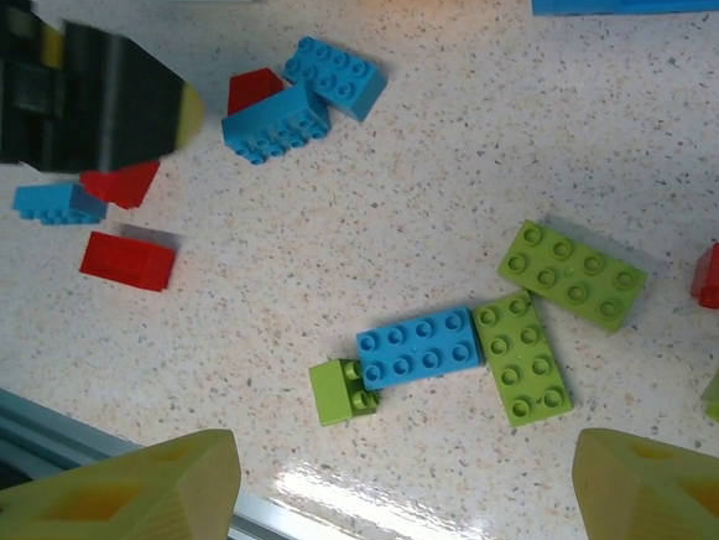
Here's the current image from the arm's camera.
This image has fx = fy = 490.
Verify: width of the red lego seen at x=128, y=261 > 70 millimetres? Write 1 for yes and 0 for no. 0
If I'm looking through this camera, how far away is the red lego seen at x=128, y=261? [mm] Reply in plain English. Roughly 331 millimetres from the viewpoint.
